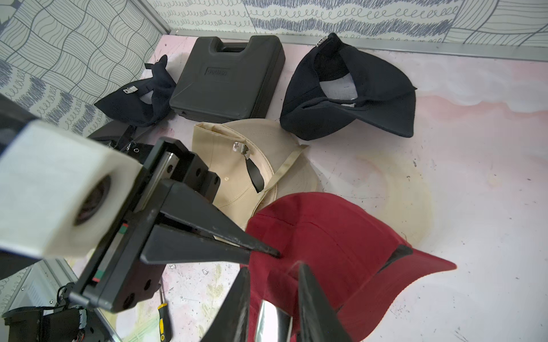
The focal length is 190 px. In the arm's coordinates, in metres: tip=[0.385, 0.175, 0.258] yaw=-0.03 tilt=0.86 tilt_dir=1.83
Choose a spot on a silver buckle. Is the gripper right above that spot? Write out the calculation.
Silver buckle: pixel (273, 320)
Spot straight below the gripper: (273, 276)
Error right in the image ≈ 0.002 m
Error up in the image ≈ -0.017 m
Image right, in the arm's axes = (cos(yaw), sin(yaw)) = (cos(-0.03), sin(-0.03)) = (1.000, -0.030)
Image up, in the arm's axes = (-sin(yaw), cos(yaw)) = (0.030, 1.000)
Move = error right × image right + error up × image up = 0.002 × (1.000, -0.030) + (-0.017) × (0.030, 1.000) = (0.001, -0.017) m
New position = tip + move = (0.385, 0.175) + (0.001, -0.017) = (0.386, 0.158) m
Distance to move = √(0.001² + (-0.017)²) = 0.017 m
Lined up (within 0.02 m)? 0.017 < 0.02, so yes
